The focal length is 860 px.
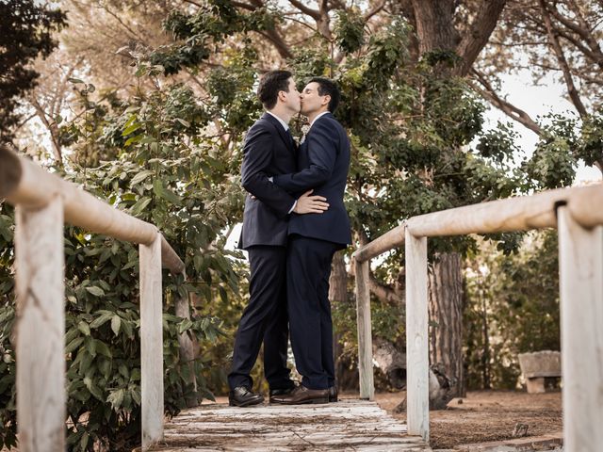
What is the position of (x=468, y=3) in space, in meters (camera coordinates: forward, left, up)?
(13.32, -2.59, 3.45)

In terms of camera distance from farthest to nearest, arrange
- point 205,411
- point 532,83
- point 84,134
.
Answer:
point 532,83
point 84,134
point 205,411

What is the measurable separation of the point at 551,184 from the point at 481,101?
4.24 feet

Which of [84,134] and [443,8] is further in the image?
[443,8]

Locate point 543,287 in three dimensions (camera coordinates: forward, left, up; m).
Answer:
(14.42, -4.06, -1.04)

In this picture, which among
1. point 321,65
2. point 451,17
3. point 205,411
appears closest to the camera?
point 205,411

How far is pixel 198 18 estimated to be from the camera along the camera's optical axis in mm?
8523

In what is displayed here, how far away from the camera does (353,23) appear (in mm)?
7590

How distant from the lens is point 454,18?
13062 millimetres

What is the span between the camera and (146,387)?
3182 mm

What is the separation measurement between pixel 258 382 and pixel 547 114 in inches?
290

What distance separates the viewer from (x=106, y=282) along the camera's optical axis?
4738mm

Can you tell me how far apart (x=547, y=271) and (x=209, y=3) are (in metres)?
8.46

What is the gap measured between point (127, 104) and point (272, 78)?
3.34 metres

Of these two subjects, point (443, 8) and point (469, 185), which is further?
point (443, 8)

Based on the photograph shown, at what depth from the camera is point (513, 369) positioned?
14.7 metres

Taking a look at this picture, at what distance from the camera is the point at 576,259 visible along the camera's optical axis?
5.81 feet

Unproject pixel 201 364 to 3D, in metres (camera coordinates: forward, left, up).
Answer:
(4.68, 0.55, -0.76)

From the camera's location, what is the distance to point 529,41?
13.9 metres

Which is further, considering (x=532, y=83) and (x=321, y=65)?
(x=532, y=83)

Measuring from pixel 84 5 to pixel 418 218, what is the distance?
1236cm

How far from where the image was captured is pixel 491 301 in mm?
14805

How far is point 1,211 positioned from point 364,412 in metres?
2.27
